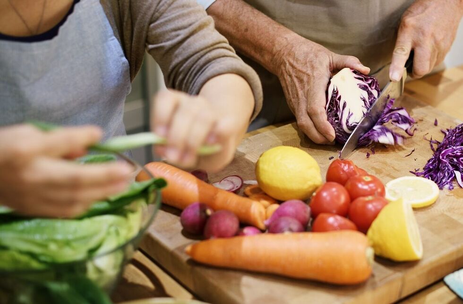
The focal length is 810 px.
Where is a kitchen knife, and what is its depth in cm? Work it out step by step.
Location: (376, 110)
Endpoints: (340, 157), (413, 51)
Span in the image = sqrt((413 - 340)^2 + (157 - 51)^2) = 129 px
Real span: about 17.8 cm
Distance from the camera = focal length * real span / span in the image = 810 * 17.8 / 129 = 111.8 cm
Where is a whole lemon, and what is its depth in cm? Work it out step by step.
Location: (287, 173)
Endpoints: (255, 165), (321, 181)
Span in the image = sqrt((321 - 255)^2 + (181 - 165)^2) = 68 px
Real span: about 7.8 cm
Distance from the camera = focal length * real span / span in the image = 810 * 7.8 / 68 = 92.9 cm
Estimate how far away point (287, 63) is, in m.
1.153
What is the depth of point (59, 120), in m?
0.945
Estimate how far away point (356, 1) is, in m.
1.197
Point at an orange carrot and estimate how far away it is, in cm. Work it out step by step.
Location: (293, 254)
Endpoints: (185, 250), (372, 258)
Span in the image = sqrt((372 - 185)^2 + (258 - 250)^2) = 187 px
Real span: about 19.2 cm
Distance from the camera = focal length * real span / span in the image = 810 * 19.2 / 187 = 83.2 cm
